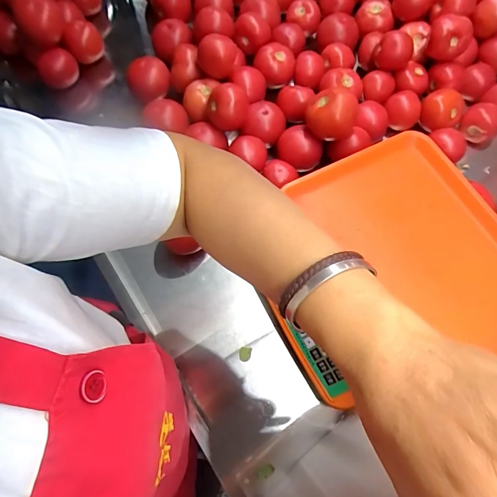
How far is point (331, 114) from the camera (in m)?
0.467
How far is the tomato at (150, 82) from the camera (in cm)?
58.8
